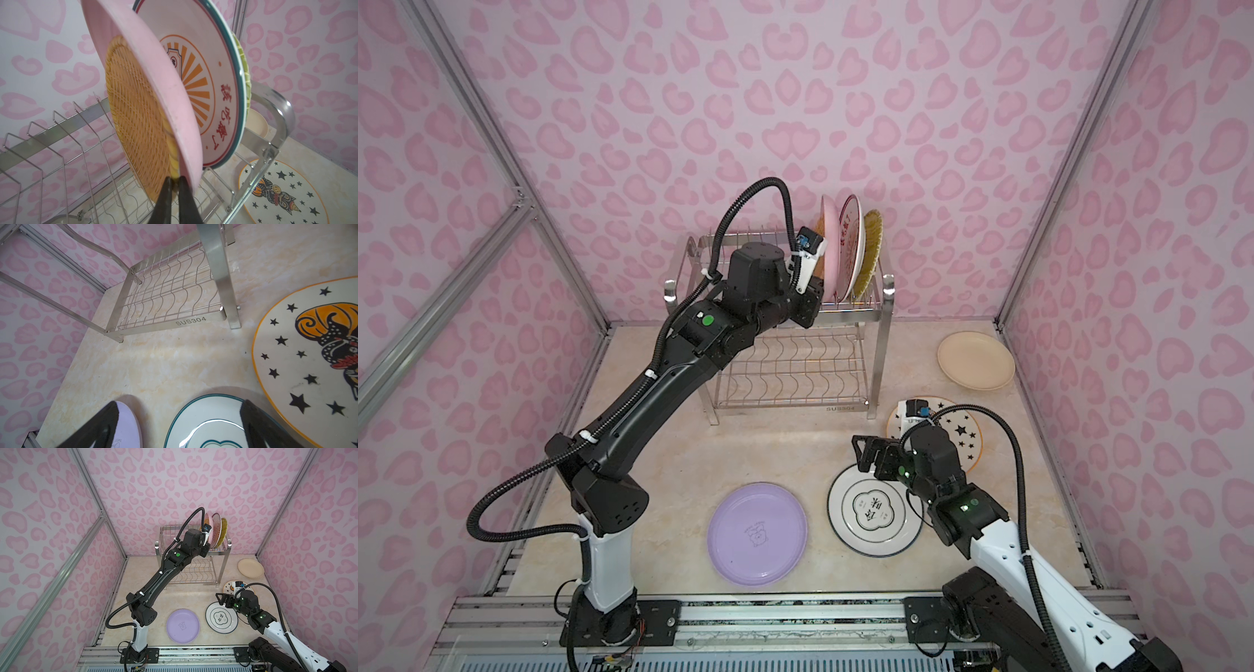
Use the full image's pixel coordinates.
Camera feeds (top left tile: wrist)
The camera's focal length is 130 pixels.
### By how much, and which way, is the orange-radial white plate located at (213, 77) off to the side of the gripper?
0.034m to the right

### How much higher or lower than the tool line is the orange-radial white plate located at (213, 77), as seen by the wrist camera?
0.065m up

